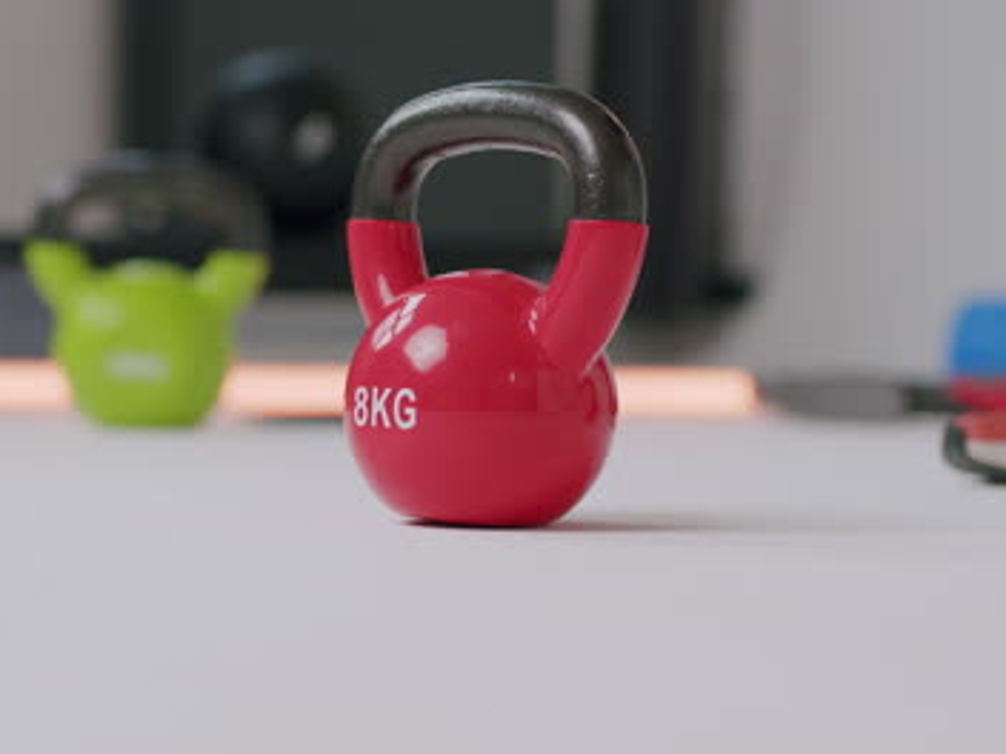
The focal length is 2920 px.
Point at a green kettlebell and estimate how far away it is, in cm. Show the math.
Pixel: (141, 298)
Opposite edges: (132, 424), (161, 158)
Span in pixels = sqrt((161 - 132)^2 + (424 - 158)^2) = 268 px
Real span ≈ 19.9 cm
Distance from the camera = focal length * real span / span in pixels = 2920 * 19.9 / 268 = 216.8 cm
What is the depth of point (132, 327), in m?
2.15
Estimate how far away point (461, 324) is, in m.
1.50
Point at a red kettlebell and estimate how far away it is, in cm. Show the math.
Pixel: (492, 335)
Opposite edges: (464, 524), (521, 84)
Span in pixels = sqrt((521 - 464)^2 + (524 - 84)^2) = 444 px
Real span ≈ 22.7 cm
Distance from the camera = focal length * real span / span in pixels = 2920 * 22.7 / 444 = 149.3 cm
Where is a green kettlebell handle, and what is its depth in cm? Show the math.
Pixel: (155, 187)
Opposite edges: (44, 187), (264, 207)
Span in pixels = sqrt((264 - 44)^2 + (207 - 187)^2) = 221 px
Real span ≈ 17.3 cm
Distance from the camera = focal length * real span / span in pixels = 2920 * 17.3 / 221 = 228.6 cm
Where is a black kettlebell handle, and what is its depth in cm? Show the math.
Pixel: (510, 132)
Opposite edges: (367, 147), (638, 152)
Span in pixels = sqrt((638 - 367)^2 + (152 - 147)^2) = 271 px
Real span ≈ 13.6 cm
Distance from the camera = focal length * real span / span in pixels = 2920 * 13.6 / 271 = 146.5 cm
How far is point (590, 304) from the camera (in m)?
1.47
